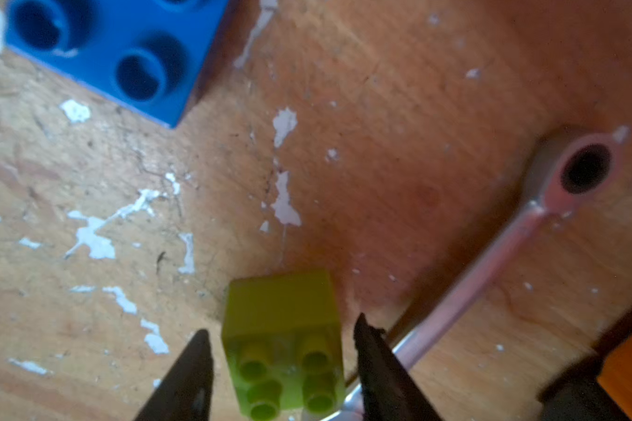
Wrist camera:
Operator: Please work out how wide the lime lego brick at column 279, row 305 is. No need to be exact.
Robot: 0.03 meters
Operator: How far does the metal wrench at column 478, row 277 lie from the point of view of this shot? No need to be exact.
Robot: 0.09 meters
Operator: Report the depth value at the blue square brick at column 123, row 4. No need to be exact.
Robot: 0.05 meters
